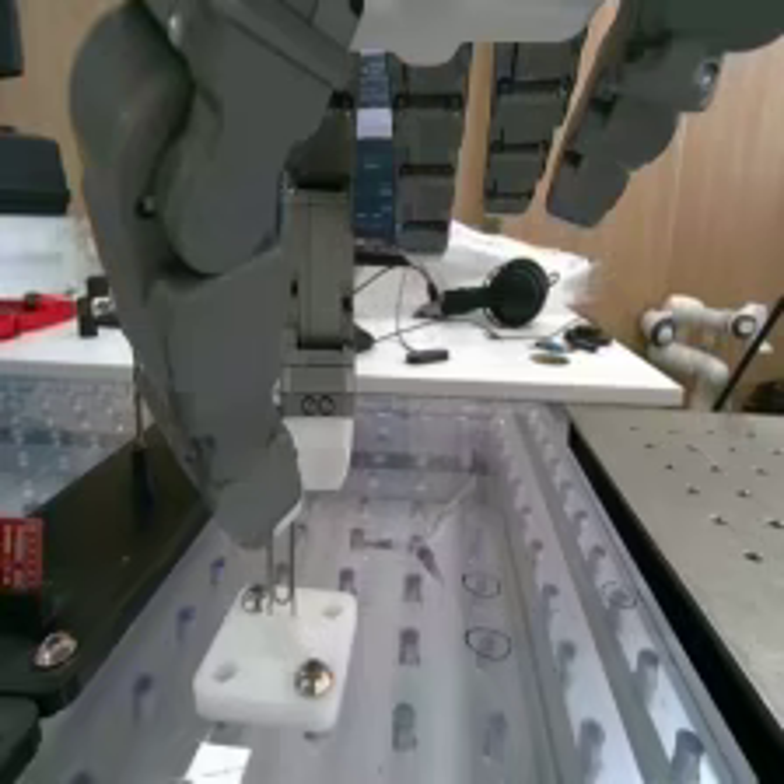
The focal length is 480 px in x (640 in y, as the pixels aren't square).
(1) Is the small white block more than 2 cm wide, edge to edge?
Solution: yes
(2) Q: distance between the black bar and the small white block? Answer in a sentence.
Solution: It's about 8.5 cm.
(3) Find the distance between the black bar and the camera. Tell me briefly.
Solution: 18.0 cm or so.
